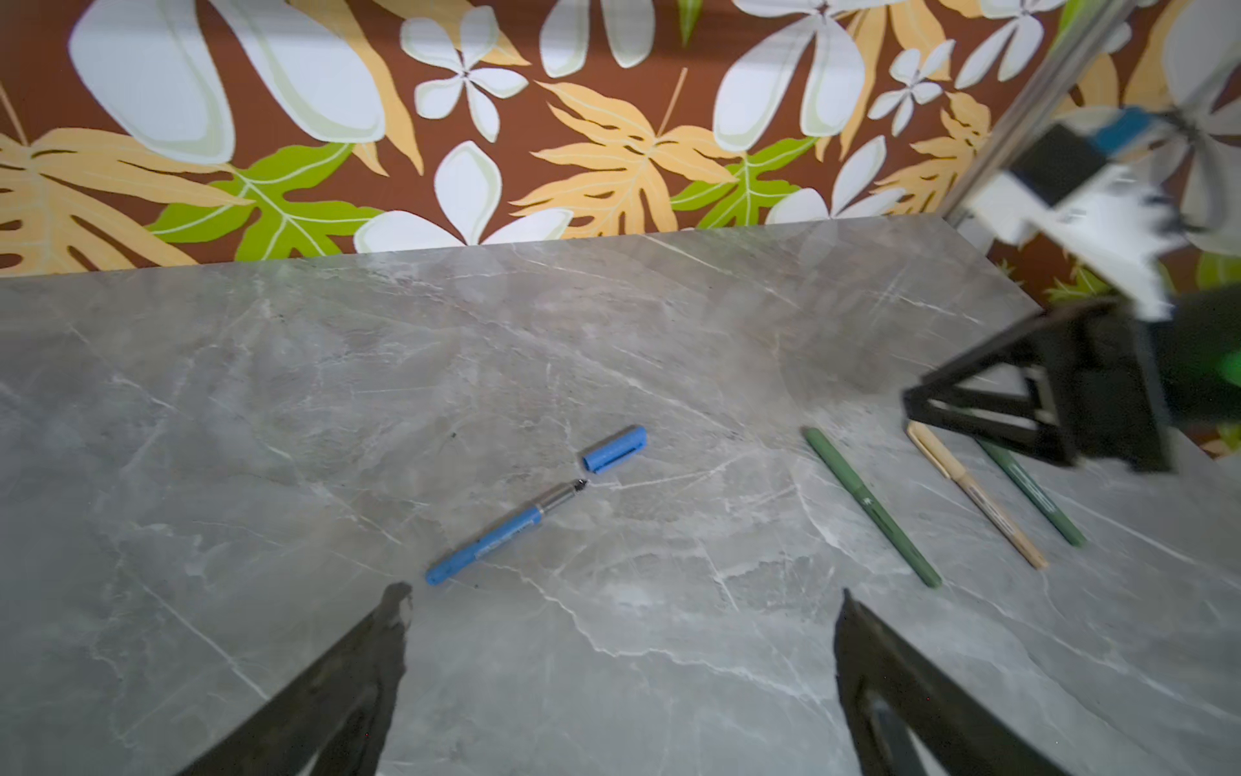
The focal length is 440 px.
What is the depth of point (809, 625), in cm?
29.9
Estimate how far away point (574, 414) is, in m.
0.372
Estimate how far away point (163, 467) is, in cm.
30.1
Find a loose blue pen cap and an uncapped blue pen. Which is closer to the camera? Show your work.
Loose blue pen cap: at (615, 447), depth ≈ 34.6 cm
Uncapped blue pen: at (502, 531), depth ≈ 29.8 cm
Compare the depths: 29.8 < 34.6
Answer: uncapped blue pen
